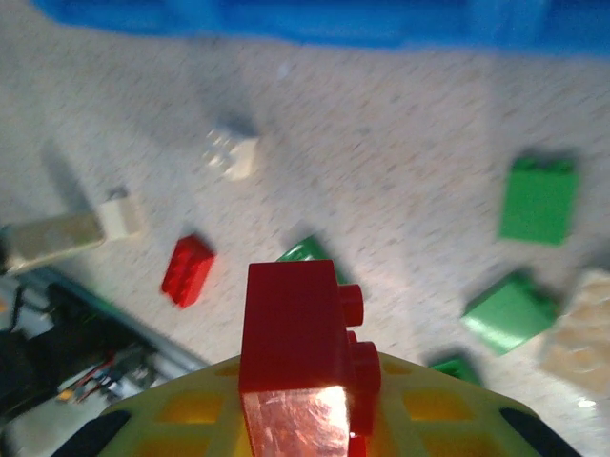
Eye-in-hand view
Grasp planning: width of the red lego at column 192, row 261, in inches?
1.4 inches

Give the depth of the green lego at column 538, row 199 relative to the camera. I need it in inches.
7.4 inches

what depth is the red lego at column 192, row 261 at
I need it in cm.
32.1 centimetres

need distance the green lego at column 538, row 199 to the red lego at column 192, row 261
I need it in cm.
25.8 centimetres

